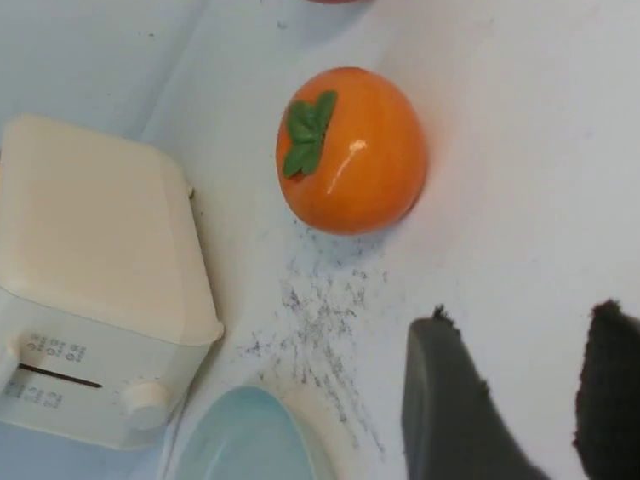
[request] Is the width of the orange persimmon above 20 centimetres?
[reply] no
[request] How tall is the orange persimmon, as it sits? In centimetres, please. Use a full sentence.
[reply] In this pose, the height of the orange persimmon is 6.0 centimetres.
